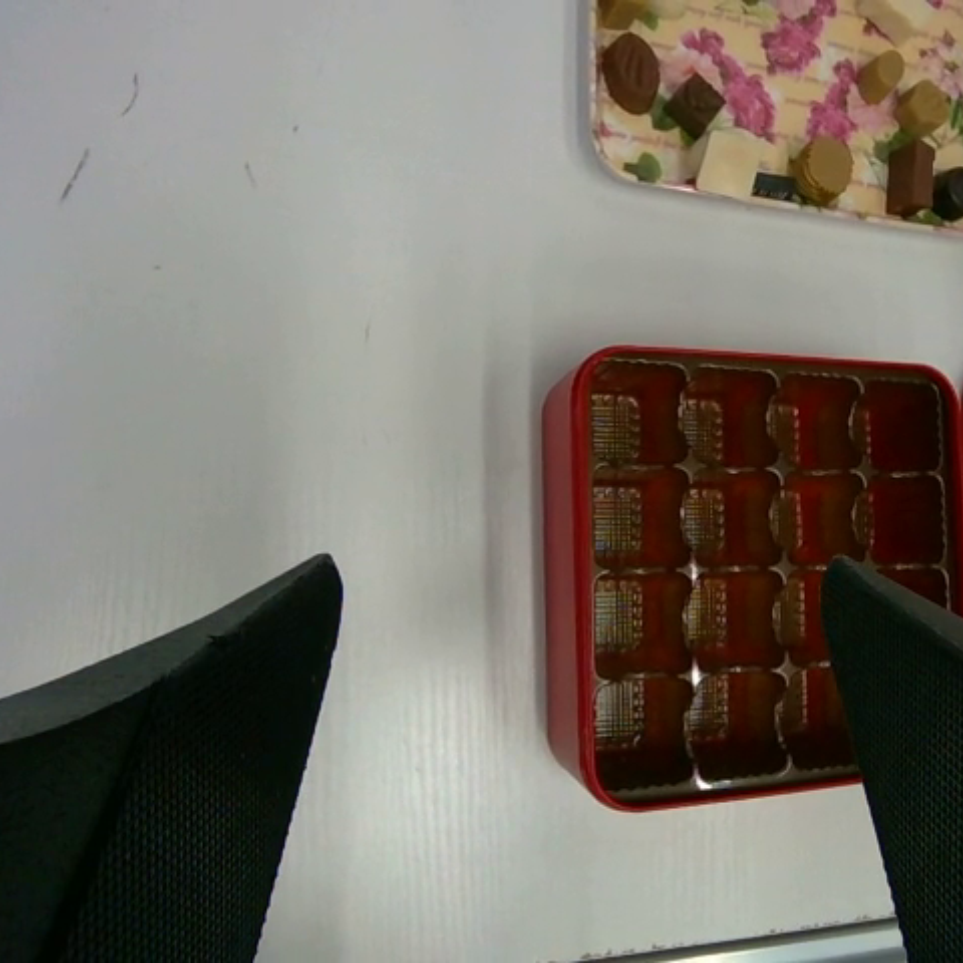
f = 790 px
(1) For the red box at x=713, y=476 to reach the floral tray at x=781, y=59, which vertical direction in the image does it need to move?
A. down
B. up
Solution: B.
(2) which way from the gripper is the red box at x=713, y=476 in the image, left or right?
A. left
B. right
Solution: B.
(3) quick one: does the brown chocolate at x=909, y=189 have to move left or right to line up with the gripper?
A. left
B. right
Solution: A.
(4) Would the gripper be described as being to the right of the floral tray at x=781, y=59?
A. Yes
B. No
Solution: B.
